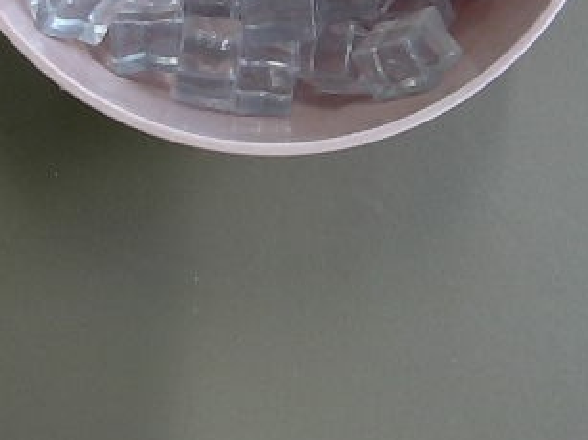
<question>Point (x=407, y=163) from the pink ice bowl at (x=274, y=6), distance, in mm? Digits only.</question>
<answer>91</answer>
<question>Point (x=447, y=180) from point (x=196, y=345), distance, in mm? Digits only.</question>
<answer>115</answer>
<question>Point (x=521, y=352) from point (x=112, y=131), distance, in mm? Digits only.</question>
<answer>177</answer>
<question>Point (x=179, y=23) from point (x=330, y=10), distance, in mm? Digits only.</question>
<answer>50</answer>
